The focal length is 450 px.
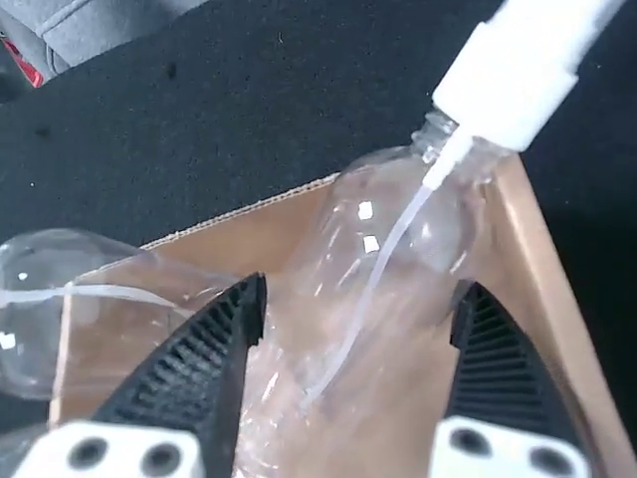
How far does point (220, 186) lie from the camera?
20.9cm

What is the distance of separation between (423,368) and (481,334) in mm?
49

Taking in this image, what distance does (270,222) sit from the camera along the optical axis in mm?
145

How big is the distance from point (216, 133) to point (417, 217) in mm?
140

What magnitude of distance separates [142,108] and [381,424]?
0.657ft

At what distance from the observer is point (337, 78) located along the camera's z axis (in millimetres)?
195

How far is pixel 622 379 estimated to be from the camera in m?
0.12

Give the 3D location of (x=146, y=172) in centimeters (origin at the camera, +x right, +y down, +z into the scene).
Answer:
(-8.5, -3.1, 23.2)

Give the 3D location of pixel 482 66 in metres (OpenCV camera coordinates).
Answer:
(0.035, -0.034, 0.093)

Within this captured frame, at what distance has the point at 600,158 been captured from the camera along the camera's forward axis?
0.463ft

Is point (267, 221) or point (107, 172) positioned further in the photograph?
point (107, 172)

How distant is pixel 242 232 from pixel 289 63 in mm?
101

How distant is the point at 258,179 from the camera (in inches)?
7.88

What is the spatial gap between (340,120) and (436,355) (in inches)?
3.94

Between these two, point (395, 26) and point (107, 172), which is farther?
point (107, 172)

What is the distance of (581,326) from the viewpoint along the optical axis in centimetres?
9.0

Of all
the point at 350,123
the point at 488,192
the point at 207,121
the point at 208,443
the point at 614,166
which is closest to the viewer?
the point at 208,443

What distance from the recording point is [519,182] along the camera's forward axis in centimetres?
10.2

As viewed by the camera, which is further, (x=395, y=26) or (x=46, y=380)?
(x=395, y=26)

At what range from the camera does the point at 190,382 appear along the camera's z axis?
0.09 meters

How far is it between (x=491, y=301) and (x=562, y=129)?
7.2cm

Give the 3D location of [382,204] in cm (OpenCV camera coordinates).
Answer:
(1.7, -0.7, 10.8)

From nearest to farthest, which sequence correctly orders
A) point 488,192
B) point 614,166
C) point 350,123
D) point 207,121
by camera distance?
point 488,192 < point 614,166 < point 350,123 < point 207,121
